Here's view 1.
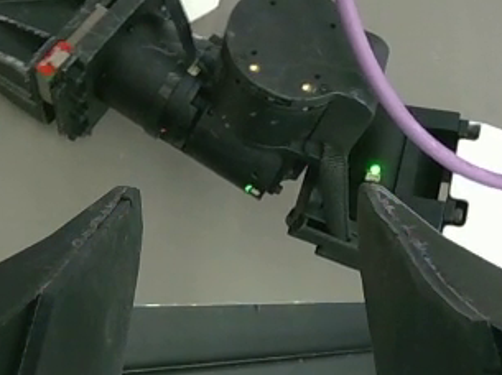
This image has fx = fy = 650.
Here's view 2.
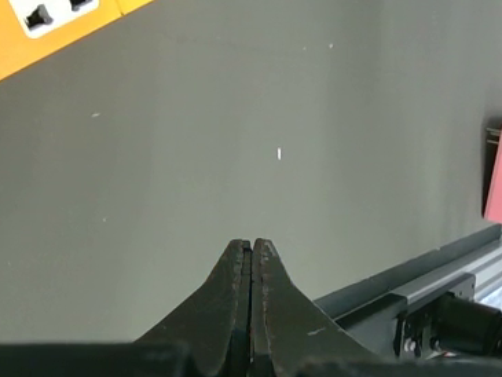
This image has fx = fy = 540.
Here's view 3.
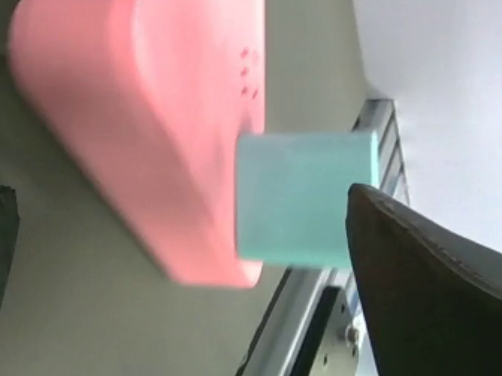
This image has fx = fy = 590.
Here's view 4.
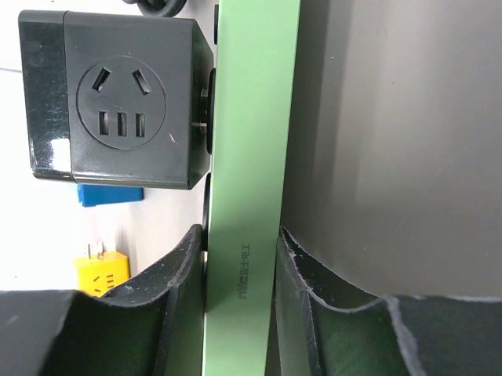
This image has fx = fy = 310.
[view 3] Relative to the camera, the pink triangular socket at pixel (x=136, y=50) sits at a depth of 125 millimetres.
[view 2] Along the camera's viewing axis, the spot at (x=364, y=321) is 493 millimetres out.
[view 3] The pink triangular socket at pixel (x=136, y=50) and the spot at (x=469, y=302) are 81 millimetres apart.
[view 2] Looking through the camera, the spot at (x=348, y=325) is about 474 millimetres away.
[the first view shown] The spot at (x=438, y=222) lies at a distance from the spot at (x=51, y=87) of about 192 millimetres.
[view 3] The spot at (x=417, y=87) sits 523 millimetres from the camera.
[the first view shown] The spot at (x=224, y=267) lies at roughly 454 millimetres from the camera.
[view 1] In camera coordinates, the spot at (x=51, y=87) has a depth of 302 millimetres.
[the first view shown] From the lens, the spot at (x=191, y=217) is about 439 millimetres away.
